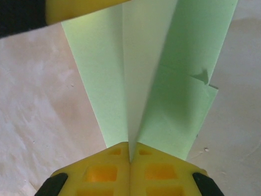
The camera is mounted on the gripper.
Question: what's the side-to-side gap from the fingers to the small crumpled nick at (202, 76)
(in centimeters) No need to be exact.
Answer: right: 3 cm

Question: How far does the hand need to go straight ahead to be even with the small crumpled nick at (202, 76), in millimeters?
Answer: 6 mm

